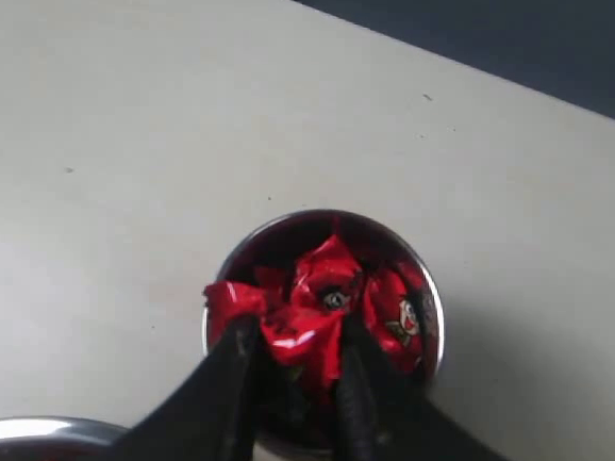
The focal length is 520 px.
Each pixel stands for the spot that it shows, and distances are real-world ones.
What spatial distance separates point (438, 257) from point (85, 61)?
0.668 ft

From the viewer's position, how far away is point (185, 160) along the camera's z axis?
0.810ft

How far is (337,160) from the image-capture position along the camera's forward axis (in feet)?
0.795

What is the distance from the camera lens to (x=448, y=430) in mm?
75

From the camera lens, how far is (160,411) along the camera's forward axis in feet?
0.254

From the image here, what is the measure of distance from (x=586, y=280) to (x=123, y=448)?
202 millimetres

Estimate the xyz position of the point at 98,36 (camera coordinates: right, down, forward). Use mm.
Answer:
(-111, -103, 276)

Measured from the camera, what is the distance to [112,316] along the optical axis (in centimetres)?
22.2

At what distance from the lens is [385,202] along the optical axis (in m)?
0.234

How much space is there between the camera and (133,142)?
252mm

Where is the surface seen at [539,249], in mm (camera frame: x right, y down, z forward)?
(97, 8, 222)

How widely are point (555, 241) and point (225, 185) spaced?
0.477 ft

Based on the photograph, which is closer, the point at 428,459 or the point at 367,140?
the point at 428,459

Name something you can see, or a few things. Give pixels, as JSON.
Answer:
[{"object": "red candy", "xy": [304, 335]}]

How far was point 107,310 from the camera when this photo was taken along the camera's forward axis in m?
0.223

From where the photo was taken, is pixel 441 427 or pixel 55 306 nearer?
pixel 441 427

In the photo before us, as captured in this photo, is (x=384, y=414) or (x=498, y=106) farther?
(x=498, y=106)

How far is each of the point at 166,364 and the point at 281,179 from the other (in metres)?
0.094
